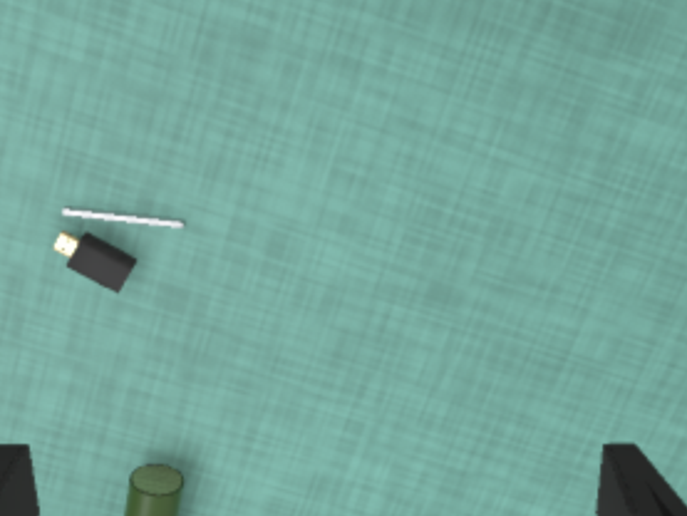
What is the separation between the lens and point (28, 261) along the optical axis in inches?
13.71

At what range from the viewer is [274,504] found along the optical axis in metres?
0.384

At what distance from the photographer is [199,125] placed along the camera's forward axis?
32.7 centimetres

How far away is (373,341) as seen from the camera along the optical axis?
35.6 cm

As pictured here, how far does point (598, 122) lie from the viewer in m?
0.323

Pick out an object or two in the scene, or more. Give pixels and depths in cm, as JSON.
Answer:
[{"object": "plug", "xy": [95, 259], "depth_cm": 33.8}]

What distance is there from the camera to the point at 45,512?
388mm

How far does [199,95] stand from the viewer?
0.324 metres
